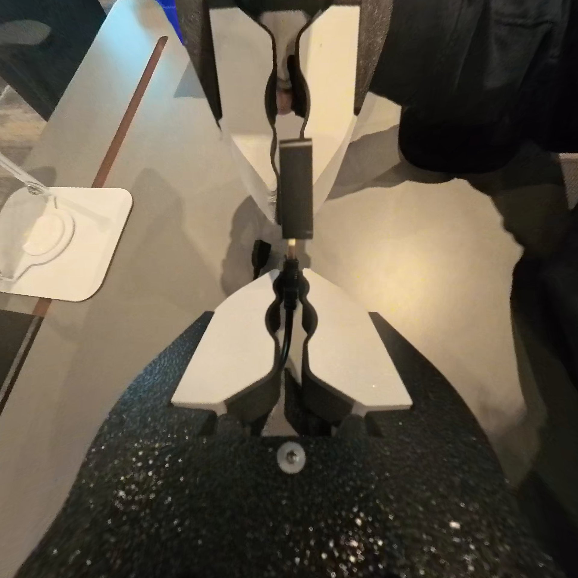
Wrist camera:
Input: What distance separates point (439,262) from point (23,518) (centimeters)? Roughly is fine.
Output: About 49cm
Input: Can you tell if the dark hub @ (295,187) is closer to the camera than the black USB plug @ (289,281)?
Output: Yes
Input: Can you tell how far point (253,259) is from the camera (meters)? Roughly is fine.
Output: About 0.28m
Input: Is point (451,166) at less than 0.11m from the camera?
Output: No
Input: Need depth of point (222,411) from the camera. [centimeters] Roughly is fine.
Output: About 6cm
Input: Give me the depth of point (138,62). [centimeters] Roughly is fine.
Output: About 44cm
